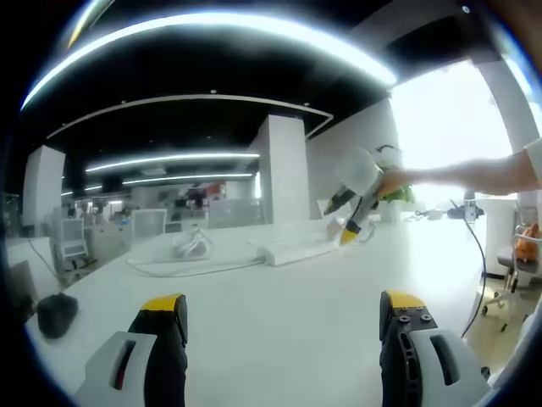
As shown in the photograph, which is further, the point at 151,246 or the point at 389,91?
the point at 389,91

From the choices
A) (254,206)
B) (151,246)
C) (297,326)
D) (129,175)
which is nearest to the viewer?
(297,326)

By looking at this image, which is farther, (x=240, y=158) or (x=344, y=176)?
(x=240, y=158)

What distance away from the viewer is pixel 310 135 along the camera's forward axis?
11.936ft

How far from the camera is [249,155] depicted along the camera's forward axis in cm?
420.0

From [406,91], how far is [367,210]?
2.557 metres

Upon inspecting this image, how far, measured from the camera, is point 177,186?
4.045 metres

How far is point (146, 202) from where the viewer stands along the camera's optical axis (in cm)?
367.6

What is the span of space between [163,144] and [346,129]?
13.487 ft

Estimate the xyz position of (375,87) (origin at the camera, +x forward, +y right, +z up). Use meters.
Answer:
(1.937, 1.489, 1.905)

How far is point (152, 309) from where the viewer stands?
0.234 feet

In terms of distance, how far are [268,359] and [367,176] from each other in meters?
0.299

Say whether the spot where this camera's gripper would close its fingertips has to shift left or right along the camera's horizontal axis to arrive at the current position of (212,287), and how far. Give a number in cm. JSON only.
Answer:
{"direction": "left", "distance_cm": 10.2}

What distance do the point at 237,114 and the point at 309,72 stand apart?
5.364 feet

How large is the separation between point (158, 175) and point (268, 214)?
120.86 inches

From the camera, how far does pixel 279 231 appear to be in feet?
2.615

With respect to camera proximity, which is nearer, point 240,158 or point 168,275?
point 168,275

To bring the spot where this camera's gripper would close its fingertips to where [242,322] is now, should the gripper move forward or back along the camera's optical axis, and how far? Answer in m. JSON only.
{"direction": "forward", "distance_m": 0.043}

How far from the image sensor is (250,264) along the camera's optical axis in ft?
1.203

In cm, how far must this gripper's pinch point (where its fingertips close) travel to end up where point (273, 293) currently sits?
12.9

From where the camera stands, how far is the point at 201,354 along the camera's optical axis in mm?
109

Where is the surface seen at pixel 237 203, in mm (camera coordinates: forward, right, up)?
(1481, -340, 81)

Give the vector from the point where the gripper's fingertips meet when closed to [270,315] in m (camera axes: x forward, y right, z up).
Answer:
(0.056, -0.006, -0.067)

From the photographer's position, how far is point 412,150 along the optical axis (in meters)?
1.720

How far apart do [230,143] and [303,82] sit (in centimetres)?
257.0

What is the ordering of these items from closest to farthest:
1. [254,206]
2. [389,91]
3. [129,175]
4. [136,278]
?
1. [136,278]
2. [254,206]
3. [389,91]
4. [129,175]

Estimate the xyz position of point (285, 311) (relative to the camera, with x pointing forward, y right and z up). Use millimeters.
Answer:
(188, 9, -116)
